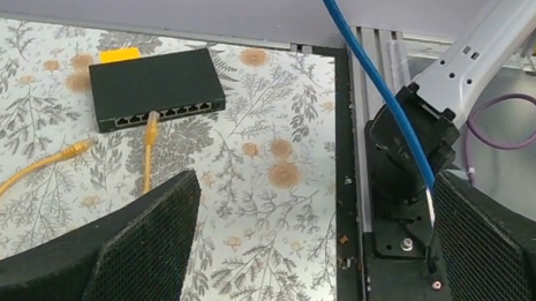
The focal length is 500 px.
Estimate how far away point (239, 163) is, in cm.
61.3
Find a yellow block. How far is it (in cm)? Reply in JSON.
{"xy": [127, 53], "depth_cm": 68.0}
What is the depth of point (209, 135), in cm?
63.4
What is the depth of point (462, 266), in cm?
12.0
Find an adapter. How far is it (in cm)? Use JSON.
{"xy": [168, 84], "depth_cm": 65.0}
